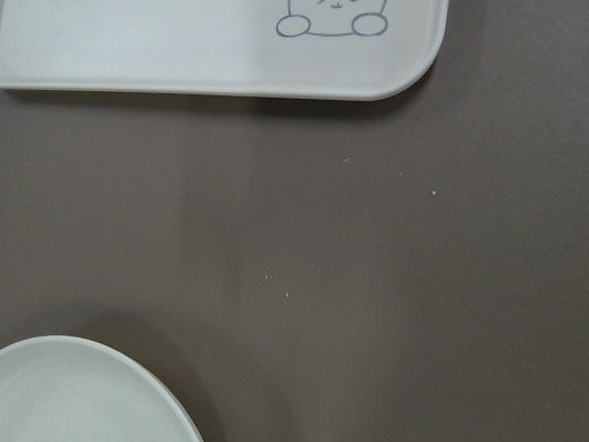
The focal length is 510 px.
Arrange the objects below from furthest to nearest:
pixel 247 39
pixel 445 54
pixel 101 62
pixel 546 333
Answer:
1. pixel 101 62
2. pixel 247 39
3. pixel 445 54
4. pixel 546 333

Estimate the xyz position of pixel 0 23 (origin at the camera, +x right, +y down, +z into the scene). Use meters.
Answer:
(-0.199, -0.133, 0.347)

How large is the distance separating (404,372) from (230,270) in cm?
10.4

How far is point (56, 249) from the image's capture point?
31.6 centimetres

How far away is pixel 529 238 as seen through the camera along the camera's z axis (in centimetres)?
23.1

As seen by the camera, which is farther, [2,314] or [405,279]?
[2,314]

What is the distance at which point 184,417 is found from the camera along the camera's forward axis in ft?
0.81

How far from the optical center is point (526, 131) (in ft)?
0.77

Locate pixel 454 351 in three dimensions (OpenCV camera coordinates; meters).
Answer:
(0.074, 0.060, 0.236)

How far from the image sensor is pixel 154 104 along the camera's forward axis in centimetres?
30.2

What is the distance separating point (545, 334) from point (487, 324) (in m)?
0.02

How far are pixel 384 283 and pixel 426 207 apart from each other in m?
0.04

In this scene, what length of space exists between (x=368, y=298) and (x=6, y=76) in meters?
0.28

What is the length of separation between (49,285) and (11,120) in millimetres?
114

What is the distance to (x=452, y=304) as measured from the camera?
23.9cm

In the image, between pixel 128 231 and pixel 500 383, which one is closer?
pixel 500 383

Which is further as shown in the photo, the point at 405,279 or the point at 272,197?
the point at 272,197

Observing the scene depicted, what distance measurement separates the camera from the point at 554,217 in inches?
9.01

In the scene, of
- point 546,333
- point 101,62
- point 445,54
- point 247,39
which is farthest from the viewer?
point 101,62

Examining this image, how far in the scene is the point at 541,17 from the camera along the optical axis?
0.783 ft

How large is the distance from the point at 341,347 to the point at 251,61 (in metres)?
0.16

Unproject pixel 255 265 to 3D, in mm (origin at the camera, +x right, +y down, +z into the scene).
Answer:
(-21, 24, 272)

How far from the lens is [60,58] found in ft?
1.07
